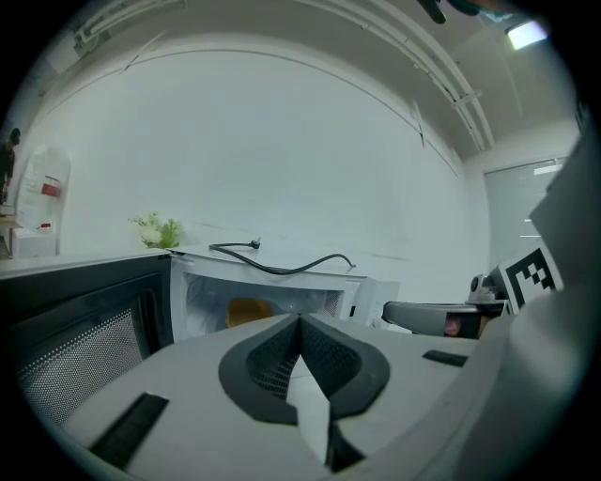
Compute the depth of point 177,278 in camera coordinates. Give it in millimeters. 178 millimeters
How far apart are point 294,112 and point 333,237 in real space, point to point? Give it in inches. 25.7 inches
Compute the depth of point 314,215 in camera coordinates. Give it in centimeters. 59.3 centimeters
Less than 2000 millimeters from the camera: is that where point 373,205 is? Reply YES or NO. YES
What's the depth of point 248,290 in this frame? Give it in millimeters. 480 millimeters
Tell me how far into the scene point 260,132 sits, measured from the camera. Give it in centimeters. 52.4 centimeters
